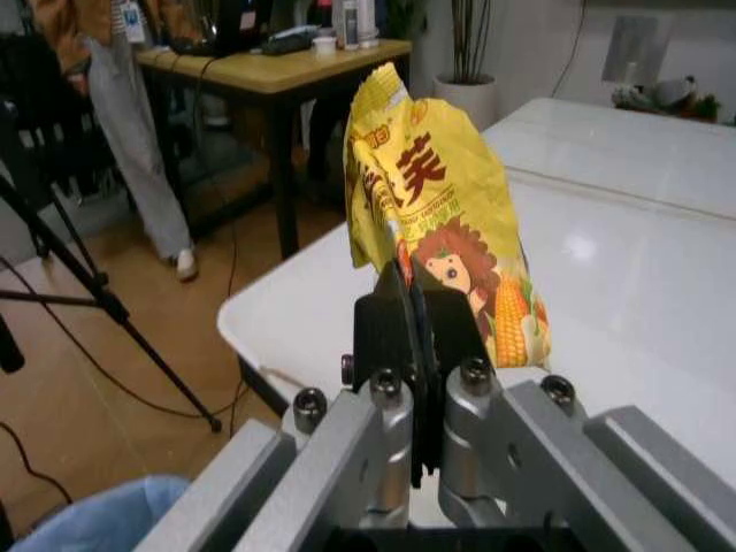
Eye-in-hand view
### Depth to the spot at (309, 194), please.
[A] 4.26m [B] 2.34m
B

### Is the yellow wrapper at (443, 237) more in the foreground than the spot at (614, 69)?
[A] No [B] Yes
B

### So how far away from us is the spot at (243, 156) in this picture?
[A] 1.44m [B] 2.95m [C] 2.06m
B

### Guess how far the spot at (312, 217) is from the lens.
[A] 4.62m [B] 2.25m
B

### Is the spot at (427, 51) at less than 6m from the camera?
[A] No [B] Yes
B

